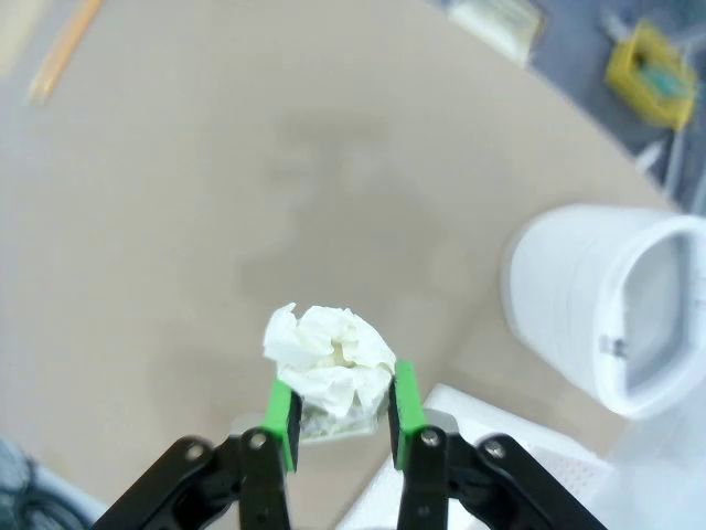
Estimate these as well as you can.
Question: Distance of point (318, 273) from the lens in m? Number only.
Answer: 0.316

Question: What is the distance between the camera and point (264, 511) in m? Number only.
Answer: 0.072

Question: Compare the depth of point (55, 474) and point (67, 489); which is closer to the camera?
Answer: point (55, 474)

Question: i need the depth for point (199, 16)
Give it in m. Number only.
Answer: 0.261

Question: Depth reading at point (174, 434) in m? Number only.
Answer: 0.334

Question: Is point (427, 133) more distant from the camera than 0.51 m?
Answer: no

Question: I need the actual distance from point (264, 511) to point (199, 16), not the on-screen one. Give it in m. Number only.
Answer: 0.339

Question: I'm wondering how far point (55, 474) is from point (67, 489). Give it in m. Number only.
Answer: 0.255

